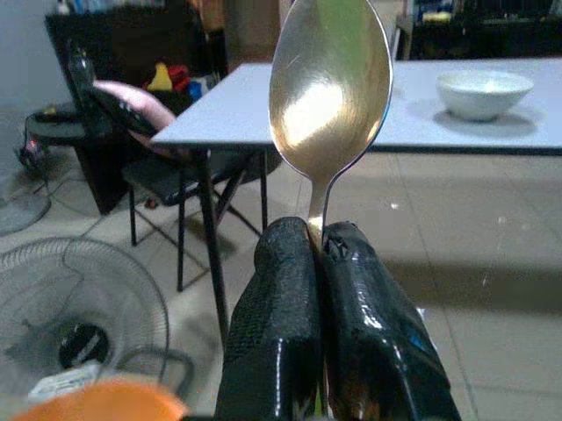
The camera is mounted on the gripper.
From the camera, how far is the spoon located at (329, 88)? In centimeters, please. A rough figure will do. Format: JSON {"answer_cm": 11}
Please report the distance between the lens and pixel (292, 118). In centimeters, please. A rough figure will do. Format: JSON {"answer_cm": 12}
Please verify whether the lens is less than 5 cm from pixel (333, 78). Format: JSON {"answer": false}
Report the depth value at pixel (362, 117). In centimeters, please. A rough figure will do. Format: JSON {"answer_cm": 11}
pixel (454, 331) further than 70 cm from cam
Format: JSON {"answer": true}
